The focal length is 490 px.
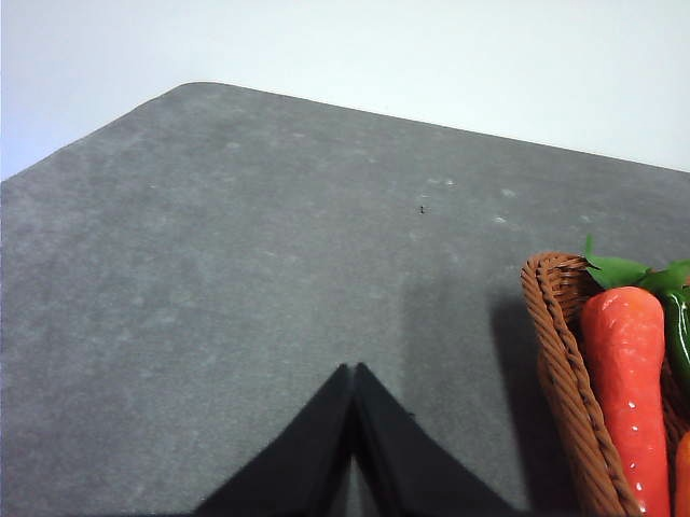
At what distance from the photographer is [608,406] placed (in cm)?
24.0

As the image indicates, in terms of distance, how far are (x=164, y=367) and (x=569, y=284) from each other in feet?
0.81

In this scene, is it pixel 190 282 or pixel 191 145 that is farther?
pixel 191 145

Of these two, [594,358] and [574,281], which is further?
[574,281]

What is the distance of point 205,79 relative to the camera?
0.73m

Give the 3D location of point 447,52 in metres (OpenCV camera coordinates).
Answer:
(0.122, -0.282, 0.675)

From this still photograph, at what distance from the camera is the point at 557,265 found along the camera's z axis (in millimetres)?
302

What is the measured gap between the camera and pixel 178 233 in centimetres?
38.5

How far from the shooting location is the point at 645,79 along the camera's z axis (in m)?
0.67

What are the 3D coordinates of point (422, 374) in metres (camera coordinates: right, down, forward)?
(0.039, 0.071, 0.299)

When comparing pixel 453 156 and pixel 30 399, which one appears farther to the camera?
pixel 453 156

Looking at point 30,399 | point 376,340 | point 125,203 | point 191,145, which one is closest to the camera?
point 30,399

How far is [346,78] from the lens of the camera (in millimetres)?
706

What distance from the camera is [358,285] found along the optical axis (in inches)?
14.36

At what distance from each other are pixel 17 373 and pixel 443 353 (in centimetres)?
24.0

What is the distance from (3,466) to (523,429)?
25.4 centimetres

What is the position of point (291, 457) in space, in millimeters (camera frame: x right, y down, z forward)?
(-11, 33, 82)

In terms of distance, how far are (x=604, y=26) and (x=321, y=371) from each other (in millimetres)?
610

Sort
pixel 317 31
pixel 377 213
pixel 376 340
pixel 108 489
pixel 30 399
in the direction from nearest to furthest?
pixel 108 489 → pixel 30 399 → pixel 376 340 → pixel 377 213 → pixel 317 31

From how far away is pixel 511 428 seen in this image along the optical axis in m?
0.28

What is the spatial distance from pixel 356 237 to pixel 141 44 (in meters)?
0.51

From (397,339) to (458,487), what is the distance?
25.0 centimetres

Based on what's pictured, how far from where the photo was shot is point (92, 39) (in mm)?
715
